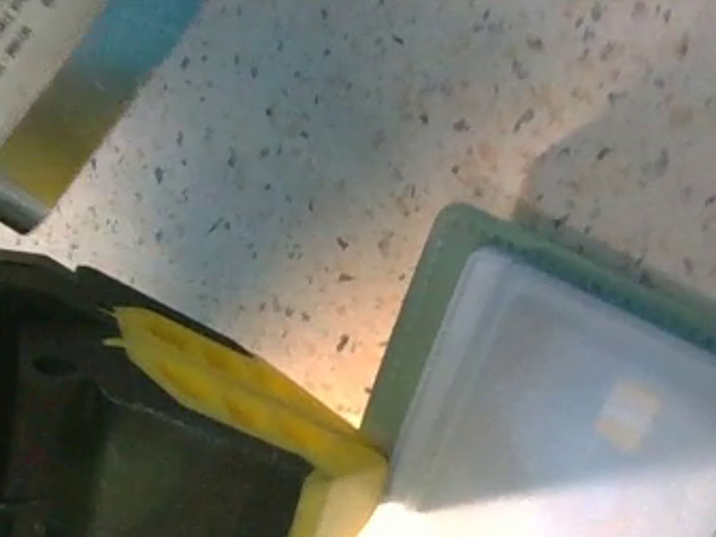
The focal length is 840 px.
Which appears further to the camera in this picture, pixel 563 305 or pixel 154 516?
pixel 563 305

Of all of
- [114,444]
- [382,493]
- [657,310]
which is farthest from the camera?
[382,493]

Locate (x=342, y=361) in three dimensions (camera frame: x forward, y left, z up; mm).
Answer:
(186, 3, -21)

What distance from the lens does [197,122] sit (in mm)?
214

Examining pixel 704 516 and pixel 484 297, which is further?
pixel 484 297

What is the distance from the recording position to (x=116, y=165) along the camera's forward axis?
0.23 meters

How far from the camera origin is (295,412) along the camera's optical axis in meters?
0.16

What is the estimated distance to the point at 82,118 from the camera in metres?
0.10

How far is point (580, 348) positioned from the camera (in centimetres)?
14.3

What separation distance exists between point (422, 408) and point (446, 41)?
7.3cm

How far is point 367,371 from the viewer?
182 mm

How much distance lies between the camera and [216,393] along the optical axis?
0.14 meters

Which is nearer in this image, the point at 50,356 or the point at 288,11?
the point at 50,356

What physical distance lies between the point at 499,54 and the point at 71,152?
9.1 cm

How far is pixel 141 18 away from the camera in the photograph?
0.10 m

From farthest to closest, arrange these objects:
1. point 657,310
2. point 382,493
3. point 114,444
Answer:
point 382,493 > point 657,310 > point 114,444

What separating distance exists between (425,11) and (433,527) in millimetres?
105

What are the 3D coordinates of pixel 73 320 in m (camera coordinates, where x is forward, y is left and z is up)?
(0.138, 0.046, -0.009)

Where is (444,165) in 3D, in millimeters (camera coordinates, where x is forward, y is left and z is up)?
(170, -17, 20)

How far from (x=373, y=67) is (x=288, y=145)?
0.093ft

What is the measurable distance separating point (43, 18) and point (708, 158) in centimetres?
10.3

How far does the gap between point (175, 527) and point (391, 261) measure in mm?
75

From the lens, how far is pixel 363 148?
18.3 centimetres
